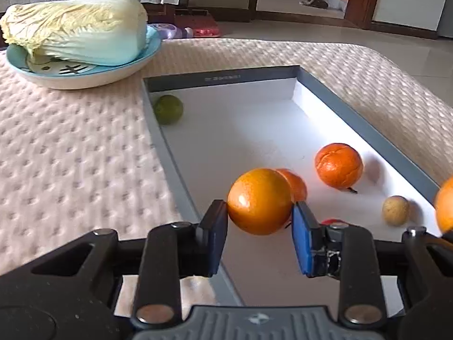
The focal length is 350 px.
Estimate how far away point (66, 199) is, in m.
0.229
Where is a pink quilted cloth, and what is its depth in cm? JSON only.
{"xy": [2, 161], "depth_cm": 24.4}
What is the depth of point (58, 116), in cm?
31.1
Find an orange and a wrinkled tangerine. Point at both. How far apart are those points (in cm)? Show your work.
Orange: at (260, 202), depth ≈ 14.7 cm
Wrinkled tangerine: at (338, 165), depth ≈ 27.0 cm
Difference across the image ≈ 6.1 cm
Depth difference = 27.0 − 14.7 = 12.3 cm
Total distance = √(difference across the image² + depth difference²) = √(6.1² + 12.3²) = 13.7 cm
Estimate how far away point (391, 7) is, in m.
2.615
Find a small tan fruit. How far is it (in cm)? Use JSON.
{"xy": [396, 210], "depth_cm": 24.9}
